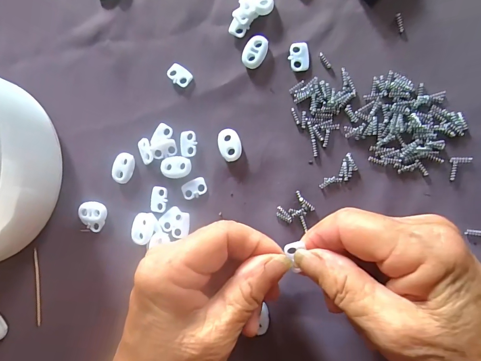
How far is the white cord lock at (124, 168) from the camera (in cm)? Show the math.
Edges: (123, 152), (123, 184)
True span: about 2.4 cm
Span in the image = 184 - 152 = 32 px
Focal length: about 320 px
Distance = focal length * true span / span in the image = 320 * 2.4 / 32 = 24.0 cm
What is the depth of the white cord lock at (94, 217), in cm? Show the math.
Edges: (94, 201), (94, 232)
True span: about 2.4 cm
Span in the image = 232 - 201 = 31 px
Distance = focal length * true span / span in the image = 320 * 2.4 / 31 = 24.8 cm
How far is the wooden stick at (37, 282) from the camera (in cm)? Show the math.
Edges: (36, 247), (39, 326)
True span: about 6.1 cm
Span in the image = sqrt((39 - 36)^2 + (326 - 247)^2) = 79 px
Distance = focal length * true span / span in the image = 320 * 6.1 / 79 = 24.7 cm
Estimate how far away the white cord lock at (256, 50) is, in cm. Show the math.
Edges: (262, 36), (247, 68)
True span: about 2.5 cm
Span in the image = sqrt((262 - 247)^2 + (68 - 36)^2) = 35 px
Distance = focal length * true span / span in the image = 320 * 2.5 / 35 = 22.9 cm
